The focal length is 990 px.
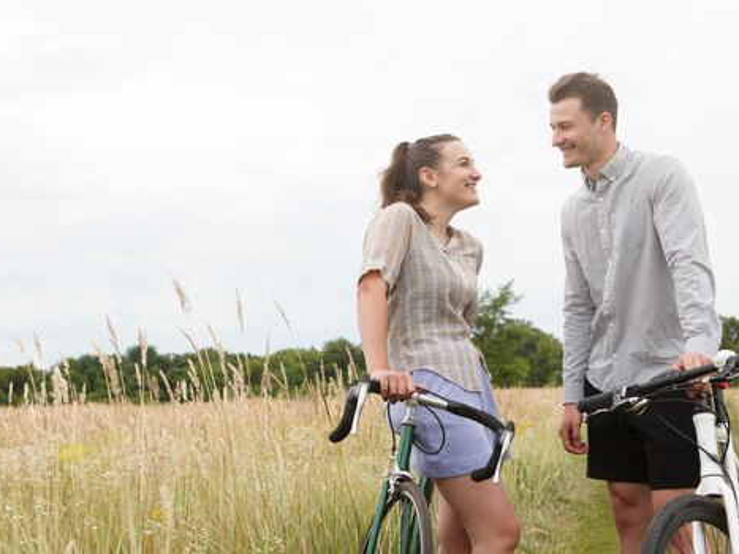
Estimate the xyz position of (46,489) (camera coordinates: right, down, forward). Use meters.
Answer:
(-1.33, 0.88, 4.08)

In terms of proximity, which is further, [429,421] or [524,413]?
[524,413]

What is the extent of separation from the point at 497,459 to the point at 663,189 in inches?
49.8

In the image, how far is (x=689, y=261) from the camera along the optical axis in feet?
10.8

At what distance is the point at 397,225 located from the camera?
3145 mm

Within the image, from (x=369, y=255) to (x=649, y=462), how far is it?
1251 mm

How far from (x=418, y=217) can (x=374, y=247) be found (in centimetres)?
21

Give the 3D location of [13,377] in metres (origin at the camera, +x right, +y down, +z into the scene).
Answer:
(-2.67, 0.75, 7.40)

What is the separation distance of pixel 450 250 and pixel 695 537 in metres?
1.16

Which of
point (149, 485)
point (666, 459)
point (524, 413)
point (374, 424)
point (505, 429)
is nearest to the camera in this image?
point (505, 429)

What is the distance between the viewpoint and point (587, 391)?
3892 millimetres

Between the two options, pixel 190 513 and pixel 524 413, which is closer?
pixel 190 513

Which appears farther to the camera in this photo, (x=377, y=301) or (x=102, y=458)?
(x=102, y=458)

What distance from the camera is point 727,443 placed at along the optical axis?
307 cm

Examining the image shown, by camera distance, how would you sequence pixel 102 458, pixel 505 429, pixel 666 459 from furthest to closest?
1. pixel 102 458
2. pixel 666 459
3. pixel 505 429

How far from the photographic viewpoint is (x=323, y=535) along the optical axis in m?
4.04

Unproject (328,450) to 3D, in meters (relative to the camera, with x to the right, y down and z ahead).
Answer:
(-0.22, 0.93, 5.34)

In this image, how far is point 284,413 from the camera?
18.7 feet

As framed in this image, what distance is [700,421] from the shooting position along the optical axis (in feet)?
9.95

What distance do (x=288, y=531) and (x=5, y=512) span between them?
116 cm

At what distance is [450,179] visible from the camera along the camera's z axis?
3330 millimetres

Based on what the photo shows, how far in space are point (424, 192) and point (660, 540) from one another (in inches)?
53.1

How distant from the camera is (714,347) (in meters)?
3.17
